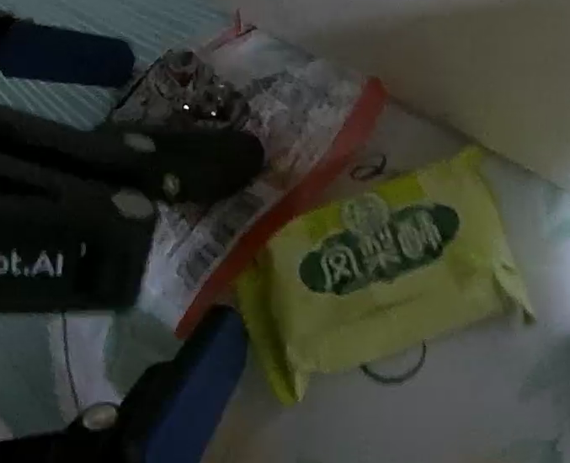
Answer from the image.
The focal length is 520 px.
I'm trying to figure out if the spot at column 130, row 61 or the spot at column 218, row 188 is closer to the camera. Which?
The spot at column 218, row 188 is closer.

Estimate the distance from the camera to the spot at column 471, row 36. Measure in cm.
Roughly 9.1 centimeters.

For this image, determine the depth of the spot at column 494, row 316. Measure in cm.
The depth is 11.0 centimeters.

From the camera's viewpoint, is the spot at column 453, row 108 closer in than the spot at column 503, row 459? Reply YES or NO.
NO

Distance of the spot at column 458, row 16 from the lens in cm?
I'd estimate 8.8 centimeters.

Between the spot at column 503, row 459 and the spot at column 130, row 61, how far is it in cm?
It's about 17.1 centimeters.

